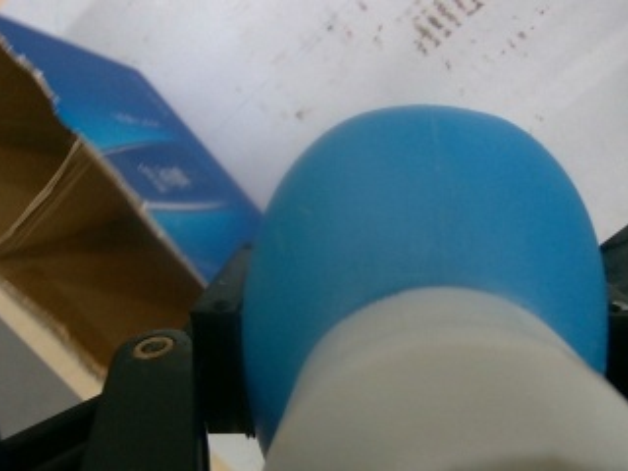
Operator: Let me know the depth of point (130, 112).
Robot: That's 31.2 cm.
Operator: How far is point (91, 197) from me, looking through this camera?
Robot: I'd estimate 30.2 cm.
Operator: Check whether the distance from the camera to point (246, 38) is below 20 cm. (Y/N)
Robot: N
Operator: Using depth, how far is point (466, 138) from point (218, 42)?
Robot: It comes to 34.6 cm.
